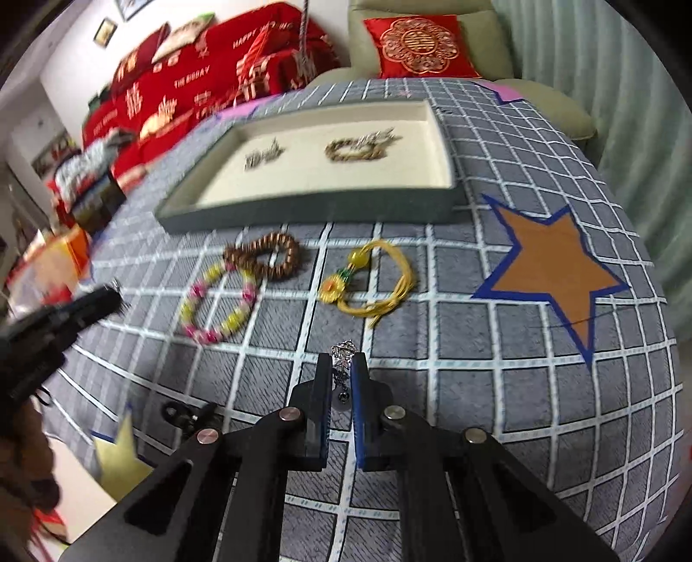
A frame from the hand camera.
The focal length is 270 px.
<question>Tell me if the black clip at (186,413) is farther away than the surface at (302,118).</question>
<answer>no</answer>
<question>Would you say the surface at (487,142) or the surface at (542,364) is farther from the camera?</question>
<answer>the surface at (487,142)</answer>
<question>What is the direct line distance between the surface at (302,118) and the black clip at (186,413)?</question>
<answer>36.8 cm</answer>
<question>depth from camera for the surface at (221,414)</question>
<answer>14.4 cm</answer>
